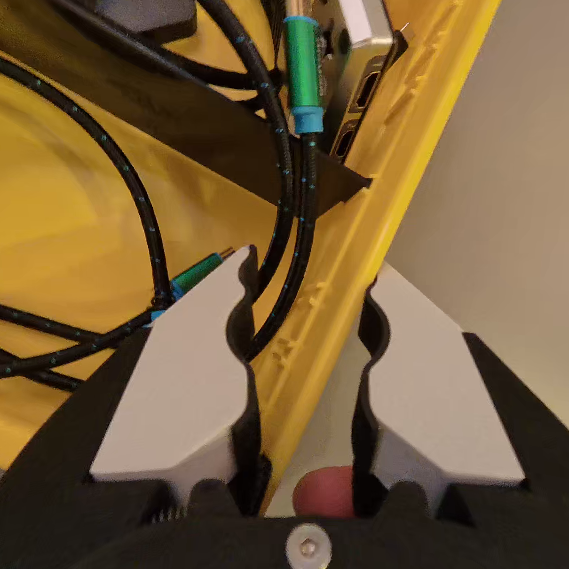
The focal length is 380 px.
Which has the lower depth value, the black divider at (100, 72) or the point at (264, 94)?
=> The point at (264, 94).
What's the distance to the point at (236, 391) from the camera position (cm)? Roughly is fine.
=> 8 cm.
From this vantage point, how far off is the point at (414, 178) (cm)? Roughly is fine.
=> 12 cm.
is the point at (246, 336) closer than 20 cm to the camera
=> Yes.
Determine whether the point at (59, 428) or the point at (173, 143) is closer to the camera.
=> The point at (59, 428).
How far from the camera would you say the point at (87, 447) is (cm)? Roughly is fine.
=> 7 cm.
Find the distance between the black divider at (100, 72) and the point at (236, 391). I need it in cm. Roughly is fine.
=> 15 cm.
